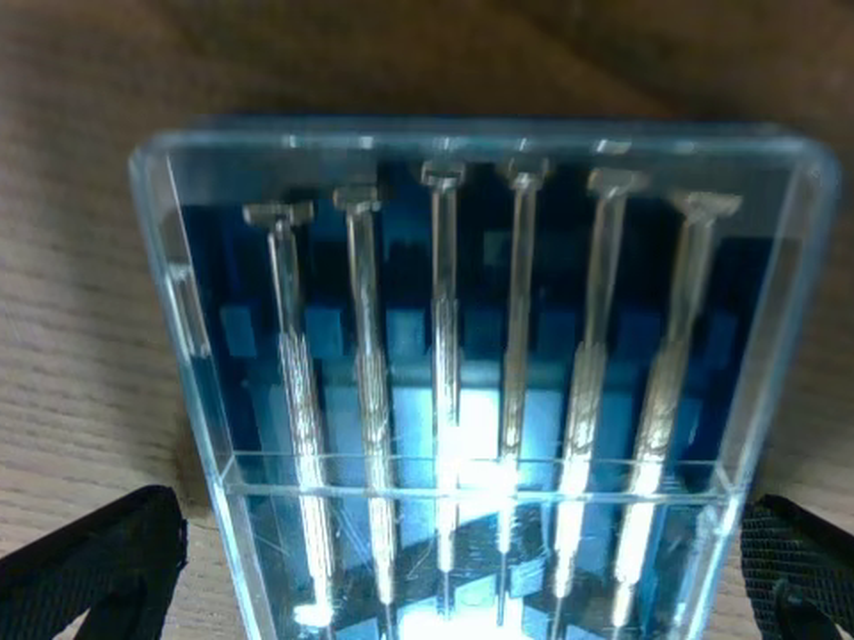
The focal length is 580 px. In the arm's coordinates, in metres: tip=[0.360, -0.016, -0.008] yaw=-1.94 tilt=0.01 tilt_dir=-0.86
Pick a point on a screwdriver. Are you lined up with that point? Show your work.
Screwdriver: at (703, 205)
Going straight down, the gripper lands at: (459, 524)
Gap right in the image ≈ 0.026 m
Gap up in the image ≈ 0.056 m
Image right, in the arm's axes = (cos(yaw), sin(yaw)) = (cos(-1.94), sin(-1.94)) = (-0.361, -0.933)
Image up, in the arm's axes = (-sin(yaw), cos(yaw)) = (0.933, -0.361)
Move = gap right × image right + gap up × image up = 0.026 × (-0.361, -0.933) + 0.056 × (0.933, -0.361) = (0.043, -0.044) m
Goal = tip + move = (0.360, -0.016) + (0.043, -0.044) = (0.403, -0.060) m
Distance to move = √(0.043² + (-0.044)²) = 0.062 m
Lined up (within 0.02 m)? 0.062 ≥ 0.02, so no
